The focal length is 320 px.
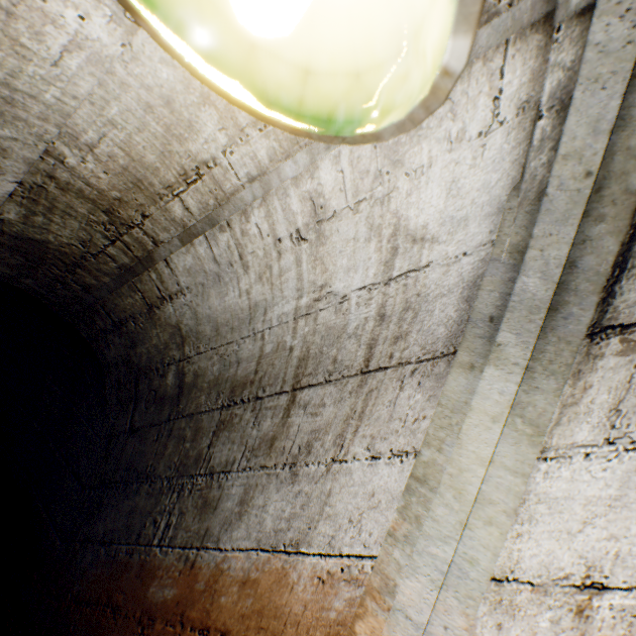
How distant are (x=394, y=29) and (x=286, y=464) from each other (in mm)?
1253

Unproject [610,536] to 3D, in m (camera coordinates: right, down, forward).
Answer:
(0.65, 0.49, 0.72)

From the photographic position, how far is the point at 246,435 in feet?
4.46

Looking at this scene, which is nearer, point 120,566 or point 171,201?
point 171,201

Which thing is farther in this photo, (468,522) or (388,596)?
(388,596)

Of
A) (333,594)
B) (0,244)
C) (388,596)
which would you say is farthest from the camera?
(0,244)

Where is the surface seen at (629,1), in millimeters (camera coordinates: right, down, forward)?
(570, -579, 589)

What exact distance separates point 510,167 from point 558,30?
10.4 inches

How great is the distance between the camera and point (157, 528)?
1530 millimetres

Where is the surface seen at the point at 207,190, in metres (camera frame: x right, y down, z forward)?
(-0.36, -0.41, 1.04)

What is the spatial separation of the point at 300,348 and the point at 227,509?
0.74m

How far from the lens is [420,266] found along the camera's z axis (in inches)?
39.6

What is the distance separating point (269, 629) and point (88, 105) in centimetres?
168

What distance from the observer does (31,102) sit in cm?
79

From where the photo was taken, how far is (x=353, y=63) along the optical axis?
1.67ft

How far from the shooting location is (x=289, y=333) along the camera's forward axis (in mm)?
1270

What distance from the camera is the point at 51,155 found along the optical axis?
36.8 inches

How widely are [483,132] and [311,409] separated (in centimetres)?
101

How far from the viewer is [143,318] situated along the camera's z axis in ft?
5.08

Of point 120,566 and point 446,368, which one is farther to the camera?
point 120,566

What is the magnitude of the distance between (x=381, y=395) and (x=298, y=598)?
73 cm

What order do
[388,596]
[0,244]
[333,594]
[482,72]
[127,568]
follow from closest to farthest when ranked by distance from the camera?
[482,72]
[388,596]
[333,594]
[0,244]
[127,568]

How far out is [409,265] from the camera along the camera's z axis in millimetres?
1020
